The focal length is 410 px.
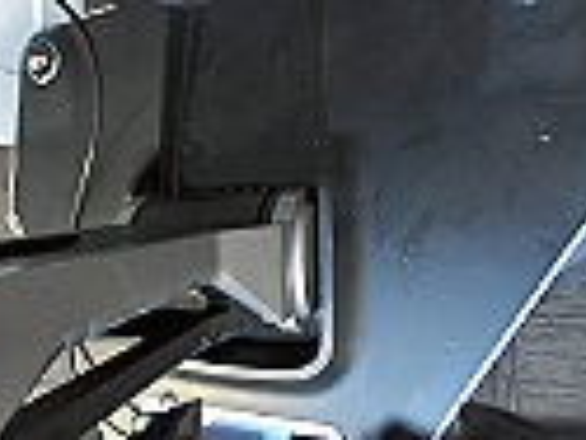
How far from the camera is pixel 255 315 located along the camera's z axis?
297mm

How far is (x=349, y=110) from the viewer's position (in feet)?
1.331

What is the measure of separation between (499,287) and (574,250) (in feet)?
0.210

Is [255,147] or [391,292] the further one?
[255,147]

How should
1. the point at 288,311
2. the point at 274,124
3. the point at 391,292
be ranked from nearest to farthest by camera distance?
the point at 288,311, the point at 391,292, the point at 274,124

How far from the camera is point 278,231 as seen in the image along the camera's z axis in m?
0.314

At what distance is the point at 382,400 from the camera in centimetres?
38.2

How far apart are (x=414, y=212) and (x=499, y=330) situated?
0.399ft

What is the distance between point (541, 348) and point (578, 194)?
1.198ft

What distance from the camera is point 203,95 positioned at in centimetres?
48.8

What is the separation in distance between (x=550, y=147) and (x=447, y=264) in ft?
0.421

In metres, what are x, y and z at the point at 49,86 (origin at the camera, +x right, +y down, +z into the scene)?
(-0.316, -0.174, 0.512)

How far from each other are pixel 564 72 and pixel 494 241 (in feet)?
0.496

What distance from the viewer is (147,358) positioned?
195mm

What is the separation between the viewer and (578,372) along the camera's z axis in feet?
2.000

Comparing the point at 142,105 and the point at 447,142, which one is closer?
the point at 447,142

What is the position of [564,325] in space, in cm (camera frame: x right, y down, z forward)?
(38.8, 15.1, 60.9)

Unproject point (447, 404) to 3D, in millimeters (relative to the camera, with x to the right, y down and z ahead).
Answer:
(136, 163, 368)

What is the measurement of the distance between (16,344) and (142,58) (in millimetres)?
437

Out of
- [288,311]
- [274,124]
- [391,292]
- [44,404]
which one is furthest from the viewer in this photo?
[274,124]

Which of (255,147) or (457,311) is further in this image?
(255,147)

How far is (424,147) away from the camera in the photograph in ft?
1.261

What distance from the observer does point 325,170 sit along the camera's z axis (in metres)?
0.370
